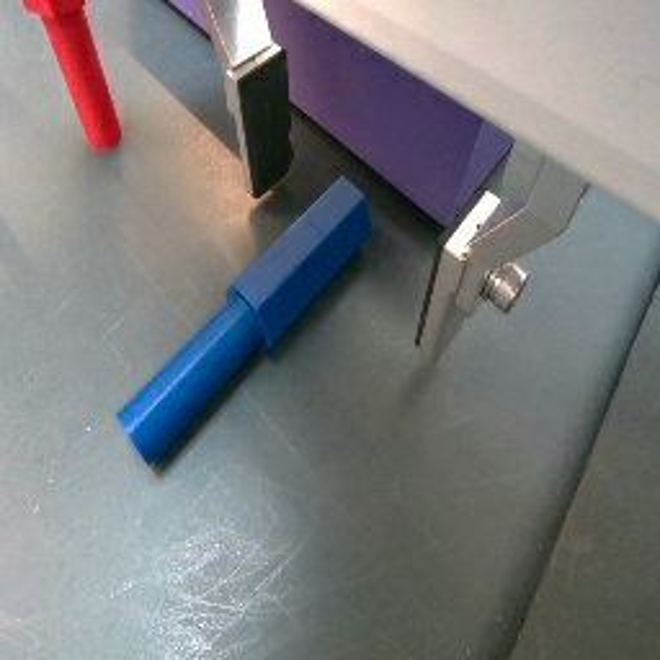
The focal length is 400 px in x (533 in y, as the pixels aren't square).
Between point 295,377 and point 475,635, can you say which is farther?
point 295,377

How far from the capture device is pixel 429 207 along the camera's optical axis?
166 mm

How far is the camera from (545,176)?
8.6cm

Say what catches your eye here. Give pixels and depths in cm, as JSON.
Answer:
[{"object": "grey floor", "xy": [336, 545], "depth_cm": 11.8}, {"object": "blue peg", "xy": [246, 323], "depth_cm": 12.8}, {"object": "purple slab", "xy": [388, 106], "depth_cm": 15.6}]

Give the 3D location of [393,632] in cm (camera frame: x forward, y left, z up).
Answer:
(11.0, -1.9, -6.3)

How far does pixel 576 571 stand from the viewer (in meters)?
0.11

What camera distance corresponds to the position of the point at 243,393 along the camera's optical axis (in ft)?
0.45

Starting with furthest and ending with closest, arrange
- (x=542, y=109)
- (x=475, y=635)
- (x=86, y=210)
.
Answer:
1. (x=86, y=210)
2. (x=475, y=635)
3. (x=542, y=109)

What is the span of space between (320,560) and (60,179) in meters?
0.16

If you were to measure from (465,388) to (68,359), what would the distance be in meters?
0.14

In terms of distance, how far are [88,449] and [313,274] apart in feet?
0.27

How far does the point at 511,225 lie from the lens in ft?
0.32

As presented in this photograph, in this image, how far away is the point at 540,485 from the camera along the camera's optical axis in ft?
0.43

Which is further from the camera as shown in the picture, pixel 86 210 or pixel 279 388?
pixel 86 210

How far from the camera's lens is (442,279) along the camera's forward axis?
11.6 centimetres

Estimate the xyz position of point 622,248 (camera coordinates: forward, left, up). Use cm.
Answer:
(17.6, -13.3, 2.7)

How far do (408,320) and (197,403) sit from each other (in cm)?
7.9

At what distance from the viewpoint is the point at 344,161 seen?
0.611 ft
